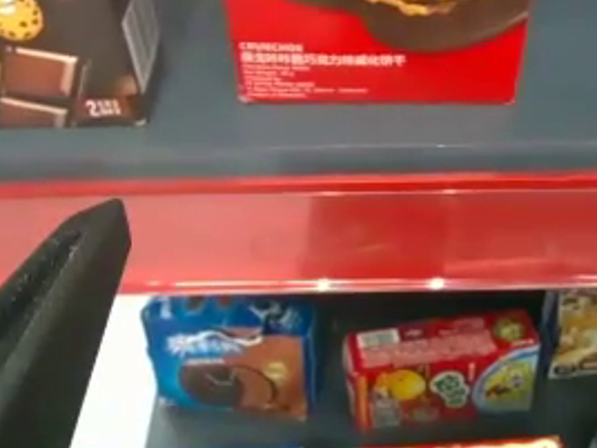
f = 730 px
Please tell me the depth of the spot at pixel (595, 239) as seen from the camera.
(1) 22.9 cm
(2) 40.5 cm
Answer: (1) 22.9 cm
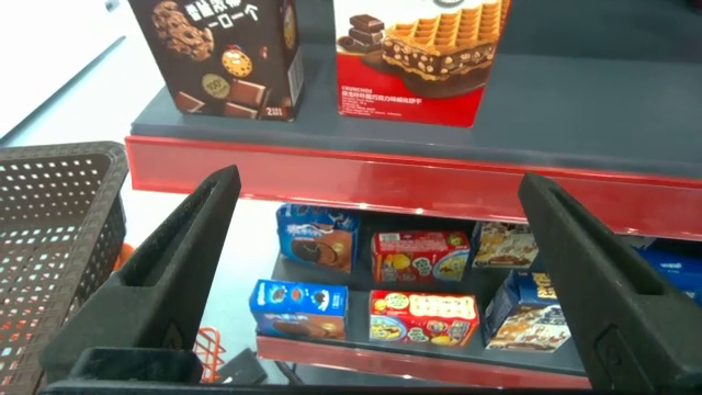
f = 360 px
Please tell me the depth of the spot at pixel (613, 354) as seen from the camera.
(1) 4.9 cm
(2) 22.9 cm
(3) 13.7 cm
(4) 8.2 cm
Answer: (4) 8.2 cm
